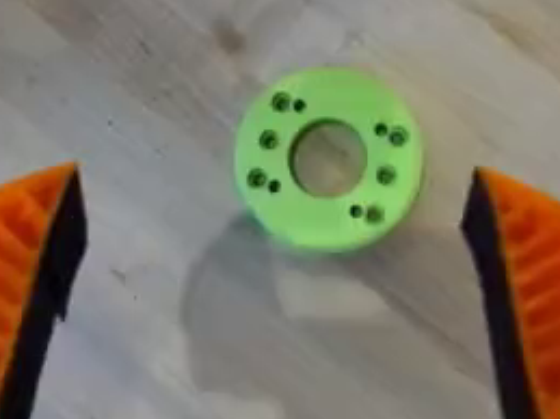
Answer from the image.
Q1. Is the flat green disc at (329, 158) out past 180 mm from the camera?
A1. yes

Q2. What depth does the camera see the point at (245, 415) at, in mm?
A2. 390 mm

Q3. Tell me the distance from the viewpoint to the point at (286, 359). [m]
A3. 0.390 m

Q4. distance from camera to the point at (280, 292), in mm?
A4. 391 mm

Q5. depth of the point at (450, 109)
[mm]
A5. 390 mm

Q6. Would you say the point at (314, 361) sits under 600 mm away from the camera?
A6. yes

